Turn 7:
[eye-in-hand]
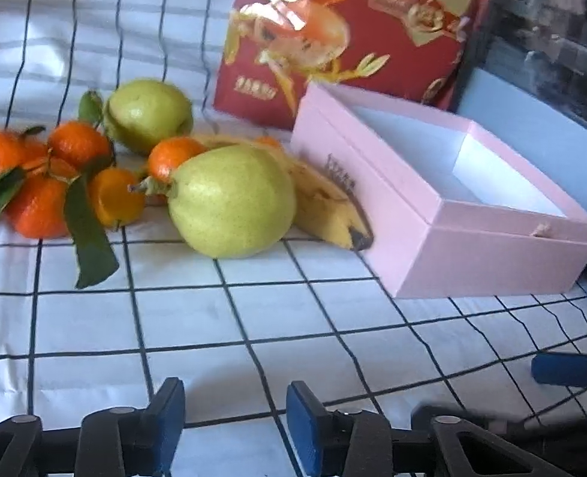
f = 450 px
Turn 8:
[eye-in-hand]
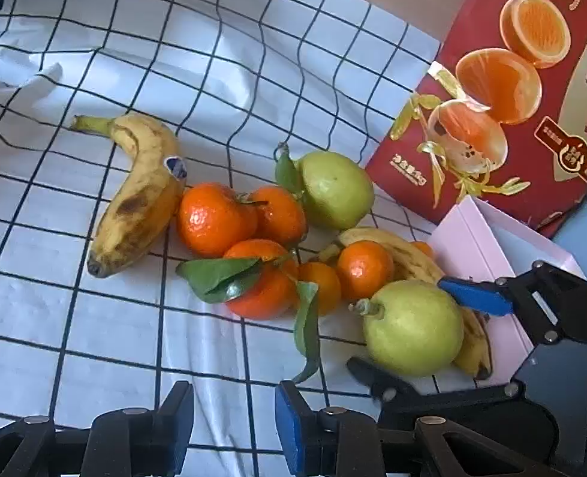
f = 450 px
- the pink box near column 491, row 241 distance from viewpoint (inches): 14
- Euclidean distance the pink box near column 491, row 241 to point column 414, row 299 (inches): 6
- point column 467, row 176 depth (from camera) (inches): 17
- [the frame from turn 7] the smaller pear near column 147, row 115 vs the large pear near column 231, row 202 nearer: large pear
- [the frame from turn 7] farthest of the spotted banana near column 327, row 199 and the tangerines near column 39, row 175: spotted banana
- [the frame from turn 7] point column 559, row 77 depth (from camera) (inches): 17
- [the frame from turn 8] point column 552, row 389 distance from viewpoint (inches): 7
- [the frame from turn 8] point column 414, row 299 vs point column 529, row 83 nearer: point column 414, row 299
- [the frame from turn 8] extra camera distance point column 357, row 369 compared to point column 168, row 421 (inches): 6
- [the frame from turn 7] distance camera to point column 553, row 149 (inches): 15
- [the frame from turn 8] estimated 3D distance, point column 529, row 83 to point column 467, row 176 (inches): 5
